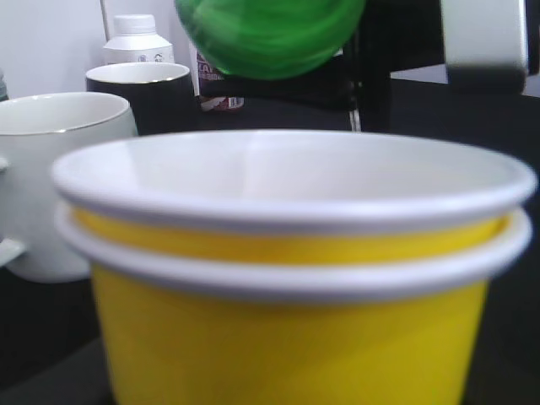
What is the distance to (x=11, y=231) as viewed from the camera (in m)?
0.203

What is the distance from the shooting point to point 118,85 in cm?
29.0

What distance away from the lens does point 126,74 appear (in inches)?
12.59

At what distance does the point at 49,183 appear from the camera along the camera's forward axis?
0.196 metres

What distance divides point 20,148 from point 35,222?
1.42 inches

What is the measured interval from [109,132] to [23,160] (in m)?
0.040

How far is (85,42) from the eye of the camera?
1.386ft

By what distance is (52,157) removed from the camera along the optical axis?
19.4 centimetres

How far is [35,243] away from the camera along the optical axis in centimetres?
20.6

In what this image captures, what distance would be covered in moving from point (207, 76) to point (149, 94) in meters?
0.174

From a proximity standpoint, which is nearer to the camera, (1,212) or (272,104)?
(1,212)

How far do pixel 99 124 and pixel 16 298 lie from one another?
0.096 metres

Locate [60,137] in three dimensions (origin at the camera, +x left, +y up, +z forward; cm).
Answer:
(9.7, 2.4, 19.3)

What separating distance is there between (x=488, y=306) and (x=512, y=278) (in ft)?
0.102

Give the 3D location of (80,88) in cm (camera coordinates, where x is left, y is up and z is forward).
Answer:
(19.4, 10.3, 42.8)

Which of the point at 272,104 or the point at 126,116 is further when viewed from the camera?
the point at 272,104

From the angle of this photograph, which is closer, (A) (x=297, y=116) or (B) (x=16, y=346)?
(B) (x=16, y=346)

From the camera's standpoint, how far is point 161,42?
1.322 feet

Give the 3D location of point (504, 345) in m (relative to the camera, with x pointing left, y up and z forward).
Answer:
(-0.105, -0.070, 0.187)

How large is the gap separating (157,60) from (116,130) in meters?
0.209

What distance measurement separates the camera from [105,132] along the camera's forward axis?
20.6 centimetres
